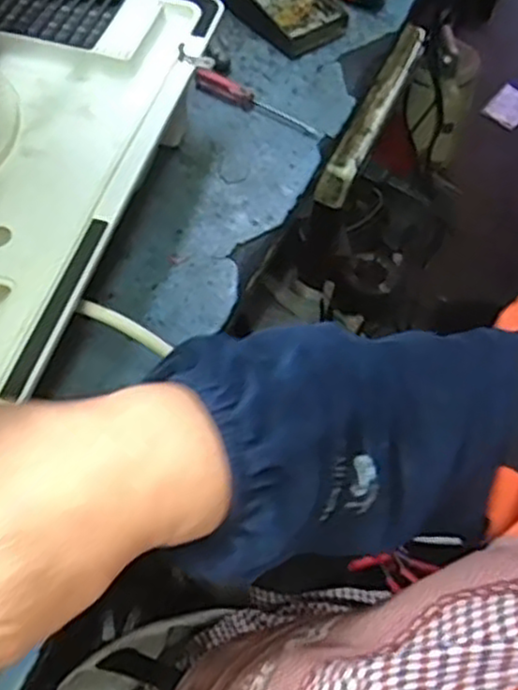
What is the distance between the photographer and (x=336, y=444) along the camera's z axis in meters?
0.322

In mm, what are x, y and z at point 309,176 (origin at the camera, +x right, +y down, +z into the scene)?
(40, -135, 579)

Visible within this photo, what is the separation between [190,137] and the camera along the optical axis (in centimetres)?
59.9

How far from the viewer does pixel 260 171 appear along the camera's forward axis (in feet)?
1.907

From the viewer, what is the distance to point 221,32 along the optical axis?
26.67 inches

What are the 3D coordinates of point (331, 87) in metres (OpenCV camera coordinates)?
(0.064, -0.228, 0.636)

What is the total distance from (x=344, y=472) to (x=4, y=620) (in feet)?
0.484

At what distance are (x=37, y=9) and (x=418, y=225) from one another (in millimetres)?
1132

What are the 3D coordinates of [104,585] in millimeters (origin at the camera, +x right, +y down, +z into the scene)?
(-60, 92, 290)

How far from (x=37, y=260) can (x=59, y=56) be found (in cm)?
17.7

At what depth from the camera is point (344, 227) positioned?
1.544m

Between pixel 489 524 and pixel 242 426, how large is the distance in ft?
0.503

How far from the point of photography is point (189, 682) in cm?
43.9

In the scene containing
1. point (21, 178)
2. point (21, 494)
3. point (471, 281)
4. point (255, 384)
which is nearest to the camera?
point (21, 494)

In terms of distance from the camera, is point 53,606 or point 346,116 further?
point 346,116

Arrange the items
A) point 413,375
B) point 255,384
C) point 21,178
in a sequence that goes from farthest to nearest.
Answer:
point 21,178
point 413,375
point 255,384

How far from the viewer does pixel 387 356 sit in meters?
0.364

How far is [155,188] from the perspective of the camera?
0.562m

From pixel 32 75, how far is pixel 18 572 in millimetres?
359

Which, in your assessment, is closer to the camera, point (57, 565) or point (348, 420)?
point (57, 565)

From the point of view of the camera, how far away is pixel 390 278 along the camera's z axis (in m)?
1.475

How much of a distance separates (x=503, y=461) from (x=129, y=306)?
26.2 centimetres
